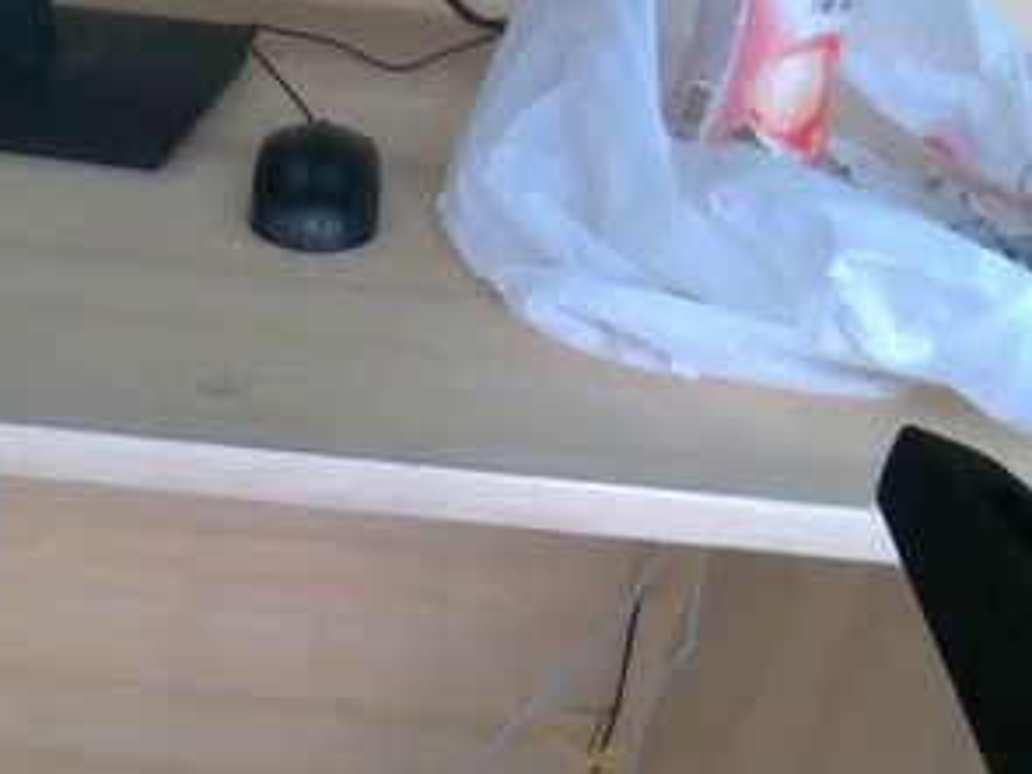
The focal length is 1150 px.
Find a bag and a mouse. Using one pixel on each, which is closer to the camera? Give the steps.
Bag: at (988, 260), depth ~ 30.9 cm
Mouse: at (313, 211), depth ~ 43.3 cm
Depths: 30.9 < 43.3
Closer to the camera: bag
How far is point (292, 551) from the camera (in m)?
0.95
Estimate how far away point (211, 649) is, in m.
1.02
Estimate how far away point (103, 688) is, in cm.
106.7
